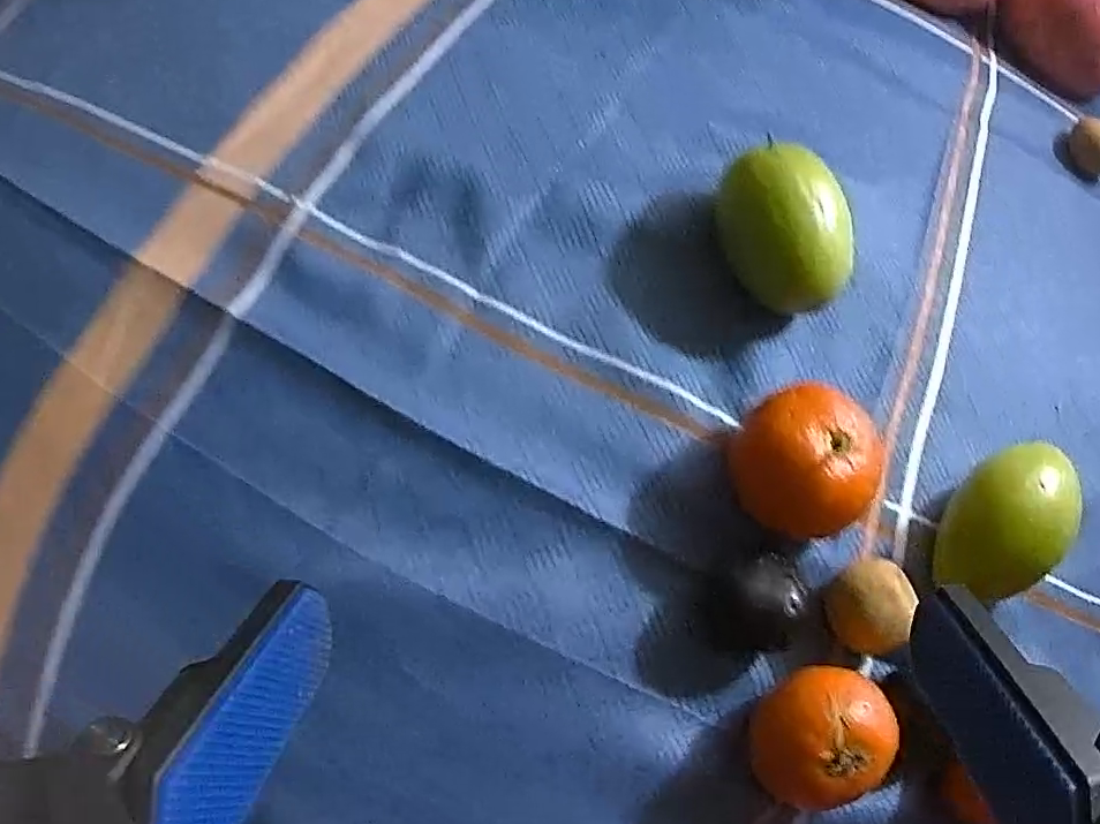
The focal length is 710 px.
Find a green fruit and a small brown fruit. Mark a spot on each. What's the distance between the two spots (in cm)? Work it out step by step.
Green fruit: pixel (780, 210), depth ≈ 18.3 cm
Small brown fruit: pixel (869, 605), depth ≈ 16.2 cm
Difference across the image ≈ 10.3 cm
Depth difference = 18.3 - 16.2 = 2.1 cm
Distance = √(difference across the image² + depth difference²) = √(10.3² + 2.1²) = 10.5 cm
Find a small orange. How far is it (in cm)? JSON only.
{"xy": [825, 730], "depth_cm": 13.9}
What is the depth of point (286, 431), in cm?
17.2
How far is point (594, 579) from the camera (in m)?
0.17
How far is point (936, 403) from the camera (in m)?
0.20
